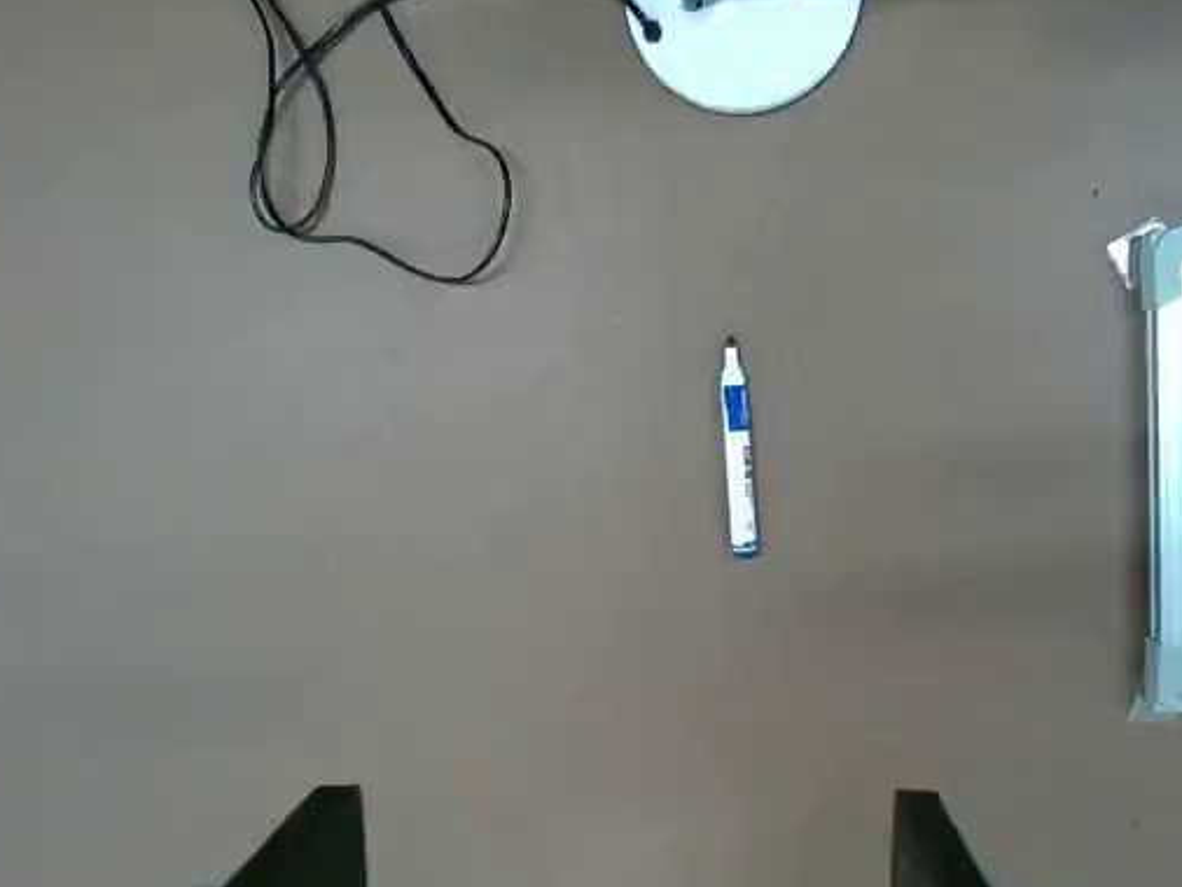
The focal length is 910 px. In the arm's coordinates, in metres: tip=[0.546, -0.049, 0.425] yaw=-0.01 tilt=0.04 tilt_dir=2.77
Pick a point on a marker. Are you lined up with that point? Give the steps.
Marker: pixel (741, 454)
Where the gripper would land: (704, 514)
Error right in the picture ≈ 0.024 m
Error up in the picture ≈ 0.039 m
Picture right, in the arm's axes = (cos(yaw), sin(yaw)) = (cos(-0.01), sin(-0.01)) = (1.000, -0.010)
Picture up, in the arm's axes = (-sin(yaw), cos(yaw)) = (0.010, 1.000)
Move = error right · picture right + error up · picture up = 0.024 · (1.000, -0.010) + 0.039 · (0.010, 1.000) = (0.024, 0.039) m
New position = tip + move = (0.546, -0.049) + (0.024, 0.039) = (0.570, -0.010) m
Distance to move = √(0.024² + 0.039²) = 0.046 m
Lined up (within 0.02 m)? 0.046 ≥ 0.02, so no
